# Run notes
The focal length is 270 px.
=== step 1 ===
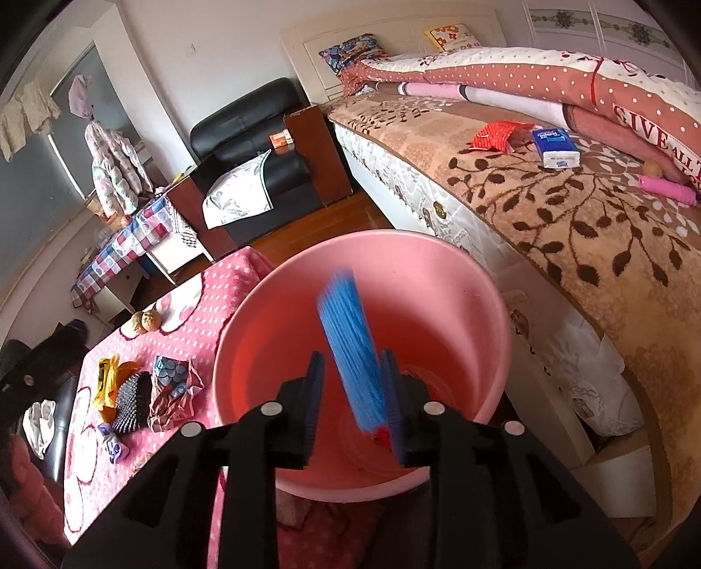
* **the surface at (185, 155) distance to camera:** 151 cm
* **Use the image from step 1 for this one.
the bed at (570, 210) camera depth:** 20 cm
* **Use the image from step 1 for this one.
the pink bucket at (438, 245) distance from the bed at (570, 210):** 16 cm
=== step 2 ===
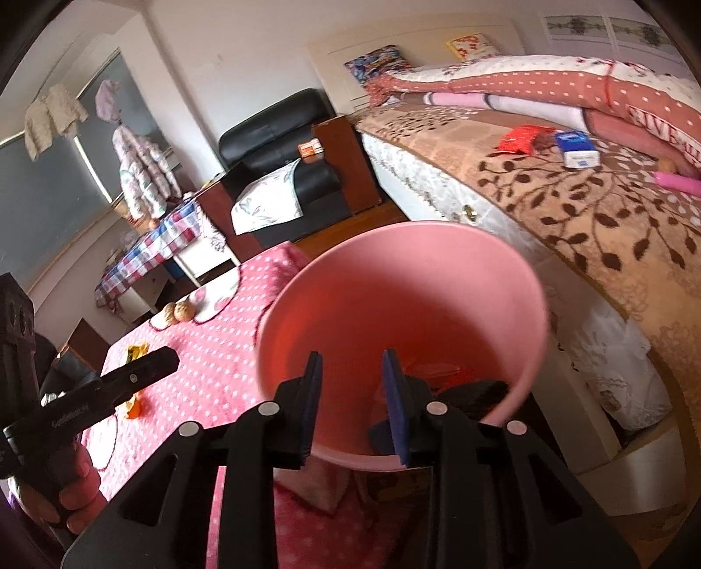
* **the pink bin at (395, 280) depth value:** 29 cm
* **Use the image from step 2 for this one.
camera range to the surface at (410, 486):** 27 cm
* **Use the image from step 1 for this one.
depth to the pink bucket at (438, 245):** 21 cm
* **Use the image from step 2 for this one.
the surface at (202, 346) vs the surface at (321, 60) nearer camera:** the surface at (202, 346)
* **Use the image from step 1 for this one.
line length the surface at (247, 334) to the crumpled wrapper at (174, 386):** 10 cm
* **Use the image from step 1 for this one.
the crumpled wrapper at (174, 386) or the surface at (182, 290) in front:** the crumpled wrapper at (174, 386)
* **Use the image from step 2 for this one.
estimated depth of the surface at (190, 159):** 160 cm
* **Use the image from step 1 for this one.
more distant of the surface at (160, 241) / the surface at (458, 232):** the surface at (160, 241)
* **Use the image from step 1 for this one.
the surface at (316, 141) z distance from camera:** 116 cm
